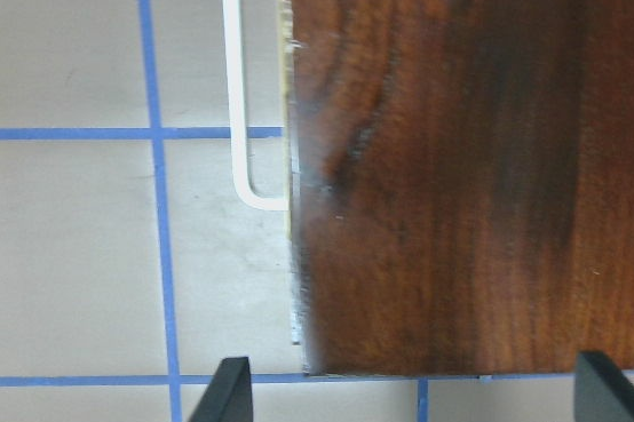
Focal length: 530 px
**From the jaws, how far left or right is the handle at (x=239, y=136), in inches? Round it.**
4 to the left

**Tell me how much farther the gripper must advance to line up with the handle at (x=239, y=136). (Unit: inches) Round it. Number only.**
7

**Do the fingers need to come up or go down in the wrist cam's view to aim at the handle at (x=239, y=136)?**
up

